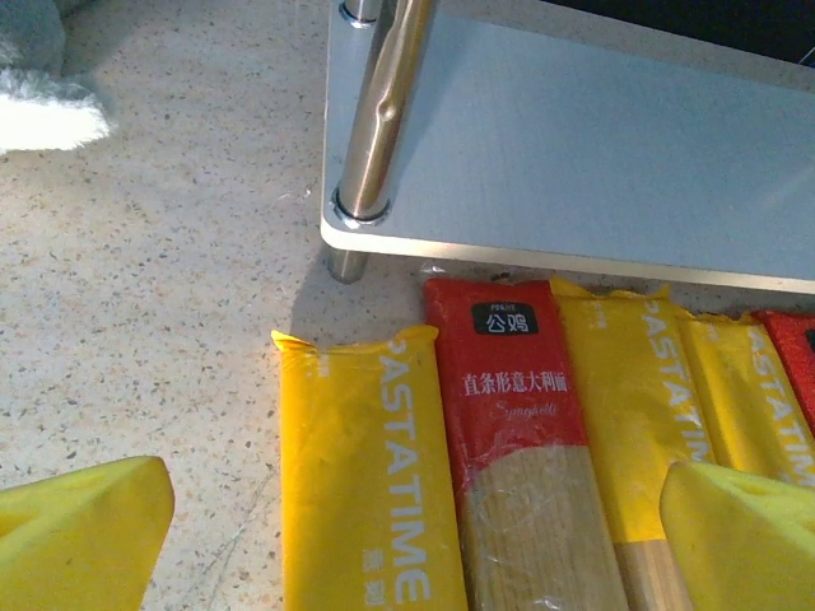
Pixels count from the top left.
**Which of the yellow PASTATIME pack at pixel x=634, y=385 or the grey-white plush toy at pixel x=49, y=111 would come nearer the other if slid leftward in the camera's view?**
The yellow PASTATIME pack

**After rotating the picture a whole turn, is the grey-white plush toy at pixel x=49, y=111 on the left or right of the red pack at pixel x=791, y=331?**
Left

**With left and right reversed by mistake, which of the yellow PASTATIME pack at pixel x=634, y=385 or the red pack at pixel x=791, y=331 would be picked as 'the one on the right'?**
The yellow PASTATIME pack

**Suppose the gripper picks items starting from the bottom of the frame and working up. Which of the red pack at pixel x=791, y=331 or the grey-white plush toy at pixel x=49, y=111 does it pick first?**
The red pack

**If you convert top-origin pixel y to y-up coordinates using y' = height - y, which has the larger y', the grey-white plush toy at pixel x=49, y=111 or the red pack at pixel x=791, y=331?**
The grey-white plush toy

